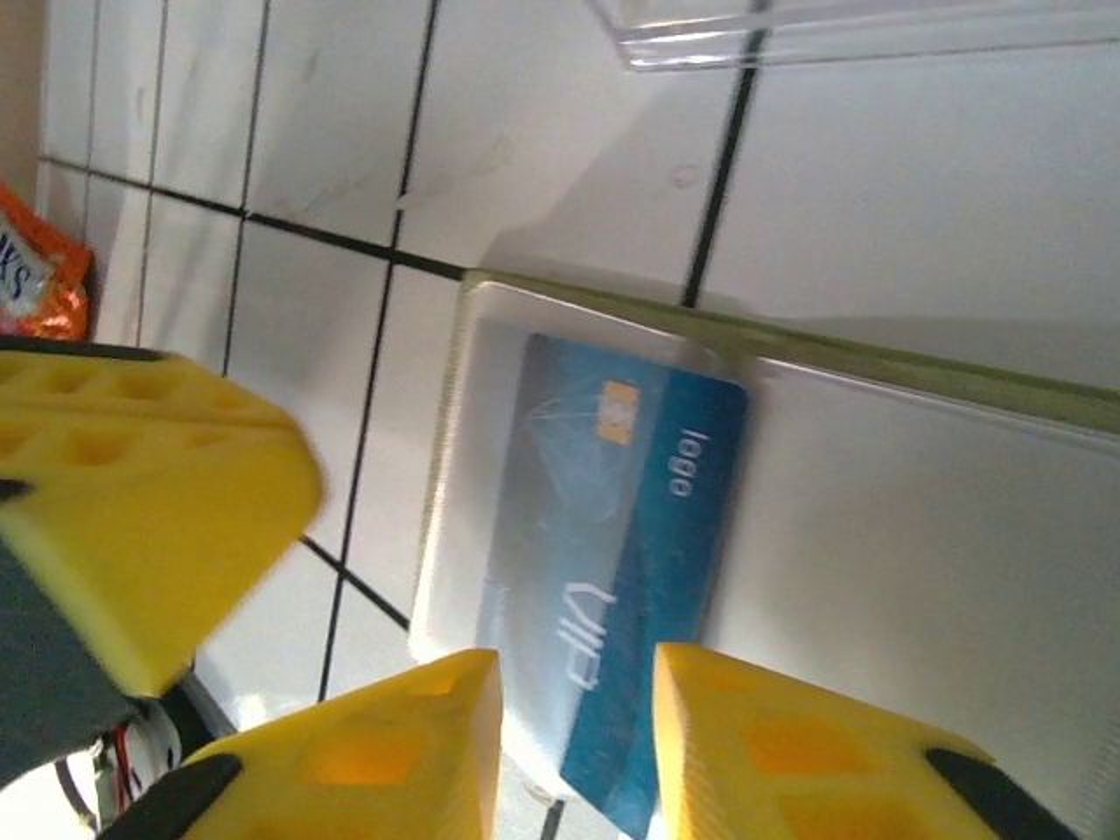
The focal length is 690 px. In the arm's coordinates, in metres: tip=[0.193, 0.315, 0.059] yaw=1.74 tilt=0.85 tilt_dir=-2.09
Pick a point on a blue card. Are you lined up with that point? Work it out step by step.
Blue card: at (613, 545)
Where the gripper would land if it went straight down: (710, 629)
Offset right in the picture ≈ -0.019 m
Offset up in the picture ≈ 0.012 m
Picture right, in the arm's axes = (cos(yaw), sin(yaw)) = (cos(1.74), sin(1.74)) = (-0.168, 0.986)
Picture up, in the arm's axes = (-sin(yaw), cos(yaw)) = (-0.986, -0.168)
Move = offset right × picture right + offset up × picture up = -0.019 × (-0.168, 0.986) + 0.012 × (-0.986, -0.168) = (-0.009, -0.021) m
Goal = tip + move = (0.193, 0.315) + (-0.009, -0.021) = (0.184, 0.294) m
Length of the move = √((-0.009)² + (-0.021)²) = 0.023 m
Lined up (within 0.02 m)? 0.023 ≥ 0.02, so no
